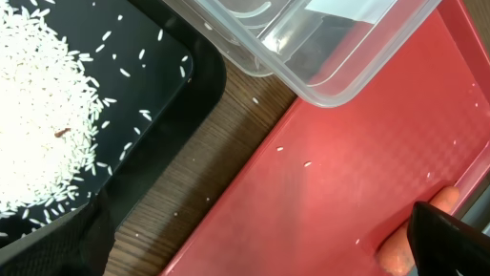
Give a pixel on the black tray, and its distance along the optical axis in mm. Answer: [175, 78], 206mm
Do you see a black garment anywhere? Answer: no
